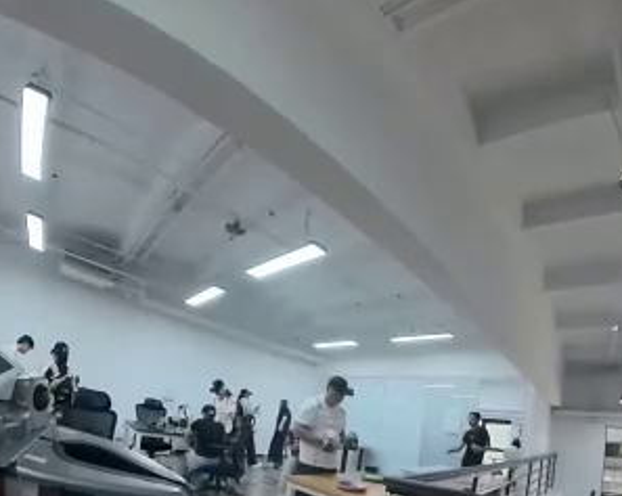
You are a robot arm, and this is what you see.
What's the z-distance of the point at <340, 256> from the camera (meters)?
About 4.904 m.
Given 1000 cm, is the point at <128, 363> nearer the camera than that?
Yes.
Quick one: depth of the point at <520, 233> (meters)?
About 3.338 m.
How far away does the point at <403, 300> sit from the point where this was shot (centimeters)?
About 597.1 cm.
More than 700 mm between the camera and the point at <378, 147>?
Yes.
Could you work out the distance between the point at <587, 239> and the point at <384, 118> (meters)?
About 3.540 m.
